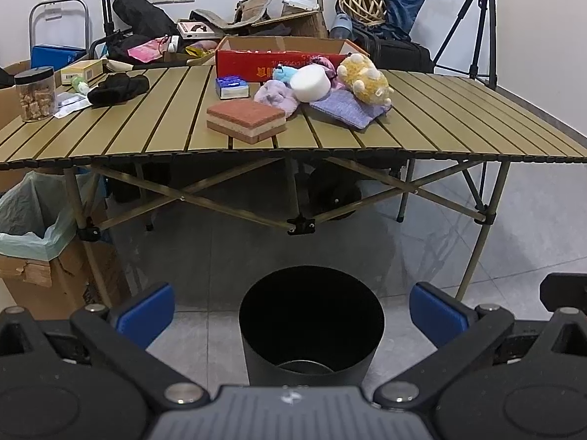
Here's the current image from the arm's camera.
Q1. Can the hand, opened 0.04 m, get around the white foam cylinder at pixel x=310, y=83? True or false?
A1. false

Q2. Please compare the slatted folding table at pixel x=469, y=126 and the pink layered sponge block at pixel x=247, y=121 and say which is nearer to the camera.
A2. the pink layered sponge block

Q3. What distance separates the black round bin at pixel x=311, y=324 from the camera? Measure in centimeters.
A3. 67.6 cm

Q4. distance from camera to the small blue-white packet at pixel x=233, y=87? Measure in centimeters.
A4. 66.0 cm

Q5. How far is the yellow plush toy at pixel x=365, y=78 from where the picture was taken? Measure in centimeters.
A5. 54.8 cm

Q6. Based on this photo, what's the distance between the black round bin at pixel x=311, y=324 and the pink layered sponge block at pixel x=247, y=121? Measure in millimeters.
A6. 405 mm

